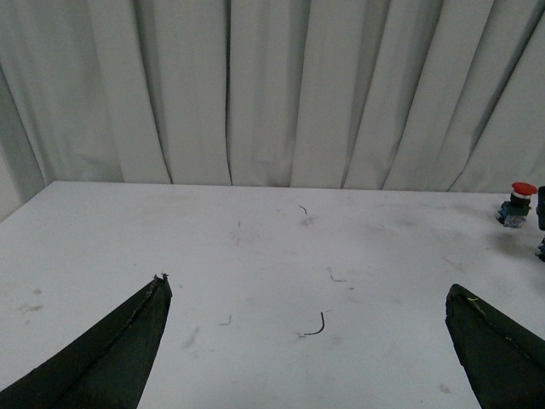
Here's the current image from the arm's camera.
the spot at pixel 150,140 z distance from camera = 24.6in.
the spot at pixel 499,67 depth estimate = 22.0in.
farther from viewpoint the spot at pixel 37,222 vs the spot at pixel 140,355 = The spot at pixel 37,222.
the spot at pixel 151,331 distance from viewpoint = 3.5in.
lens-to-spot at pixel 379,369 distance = 14.1in.
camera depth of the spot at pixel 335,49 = 21.1in.
